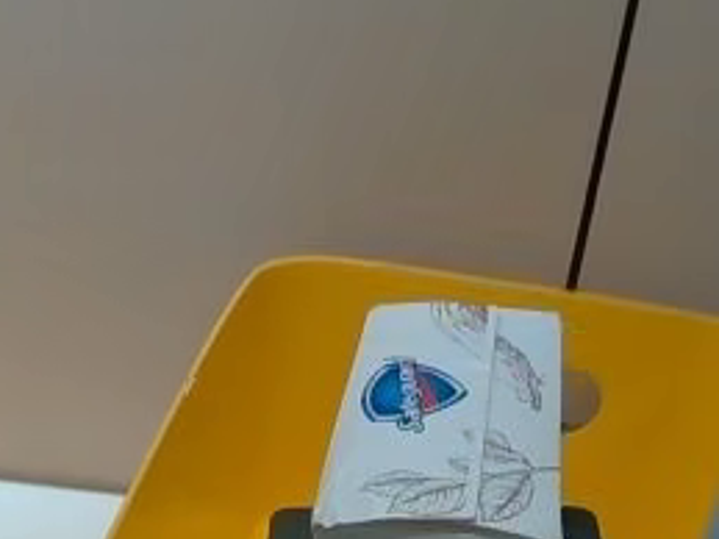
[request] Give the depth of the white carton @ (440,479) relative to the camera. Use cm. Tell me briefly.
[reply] About 15.4 cm from the camera.
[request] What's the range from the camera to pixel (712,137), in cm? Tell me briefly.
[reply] Estimated at 41.3 cm.
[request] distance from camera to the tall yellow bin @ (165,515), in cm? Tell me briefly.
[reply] Somewhere near 28.0 cm.
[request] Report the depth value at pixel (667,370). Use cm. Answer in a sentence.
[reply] Its depth is about 42.4 cm.
